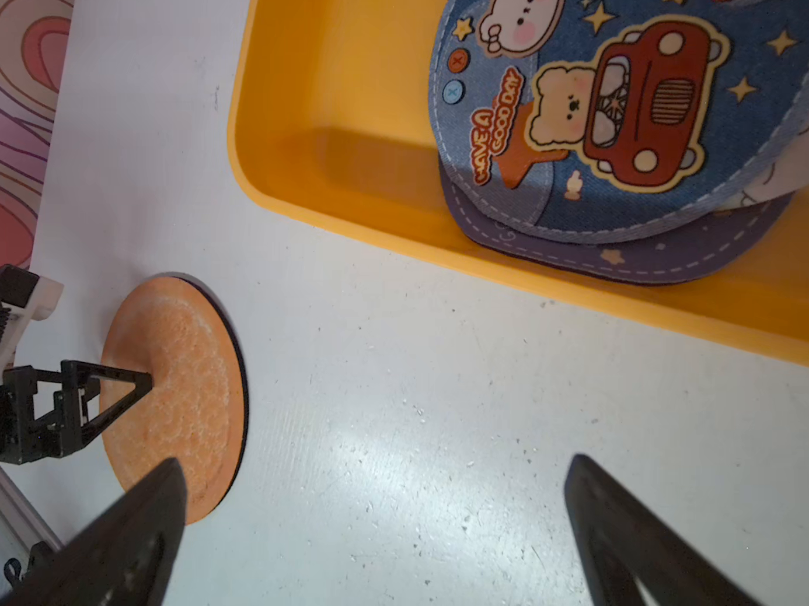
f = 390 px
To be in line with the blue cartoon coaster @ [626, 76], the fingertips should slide 5 in right.
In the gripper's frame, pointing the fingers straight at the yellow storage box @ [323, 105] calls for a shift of 2 in left and 2 in up.
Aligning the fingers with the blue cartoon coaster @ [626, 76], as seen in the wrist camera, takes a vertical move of 3 in up.
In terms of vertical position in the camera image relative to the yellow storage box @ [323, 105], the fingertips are further down.
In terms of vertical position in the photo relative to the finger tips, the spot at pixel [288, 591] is further down.
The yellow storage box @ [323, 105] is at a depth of 12 in.
